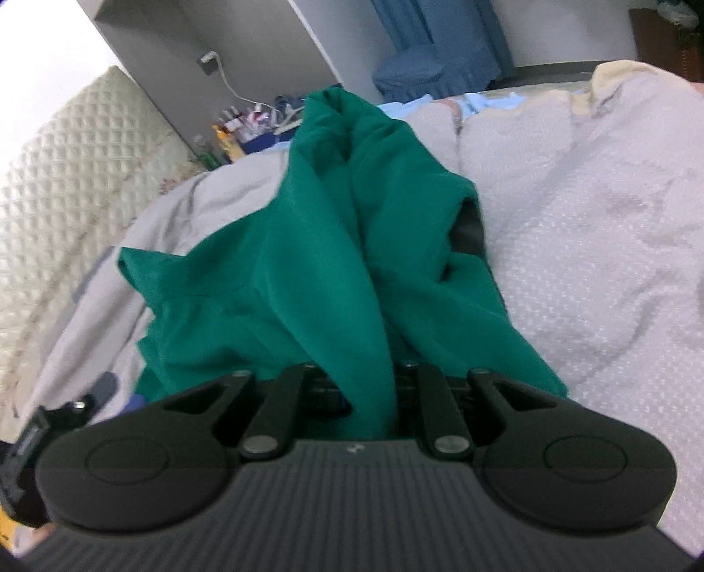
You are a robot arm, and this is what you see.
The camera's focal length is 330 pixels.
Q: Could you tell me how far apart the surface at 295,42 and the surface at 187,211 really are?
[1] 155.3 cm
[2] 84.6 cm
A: 2
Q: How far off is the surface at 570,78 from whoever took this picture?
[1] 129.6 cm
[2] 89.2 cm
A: 1
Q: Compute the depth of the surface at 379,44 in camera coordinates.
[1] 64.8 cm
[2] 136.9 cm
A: 2
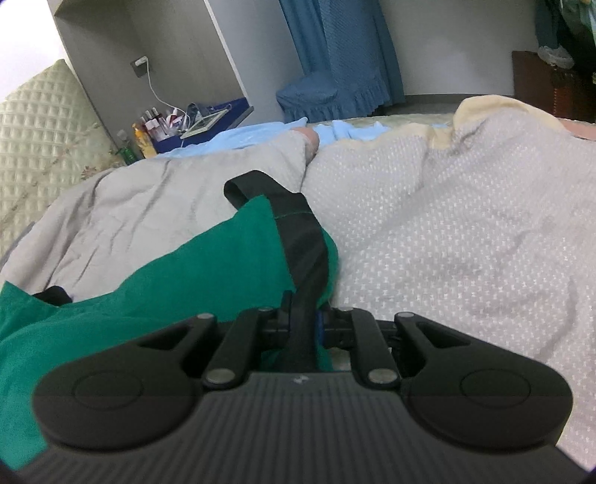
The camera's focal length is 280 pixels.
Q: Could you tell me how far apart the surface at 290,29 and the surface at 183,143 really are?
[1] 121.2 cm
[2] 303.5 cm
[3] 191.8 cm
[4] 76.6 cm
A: 1
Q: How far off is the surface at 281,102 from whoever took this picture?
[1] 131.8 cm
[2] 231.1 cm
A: 1
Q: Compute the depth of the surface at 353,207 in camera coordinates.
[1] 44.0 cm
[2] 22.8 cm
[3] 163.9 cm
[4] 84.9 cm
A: 2
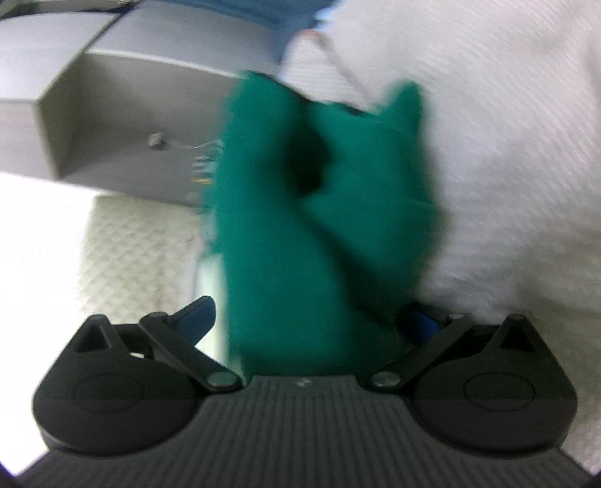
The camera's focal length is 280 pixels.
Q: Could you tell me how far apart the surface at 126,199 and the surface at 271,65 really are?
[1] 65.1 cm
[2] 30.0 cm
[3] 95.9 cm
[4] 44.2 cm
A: 3
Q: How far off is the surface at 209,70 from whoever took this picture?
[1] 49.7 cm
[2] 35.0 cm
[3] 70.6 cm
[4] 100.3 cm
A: 4
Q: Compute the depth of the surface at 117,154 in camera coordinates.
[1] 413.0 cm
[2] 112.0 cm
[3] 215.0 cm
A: 2
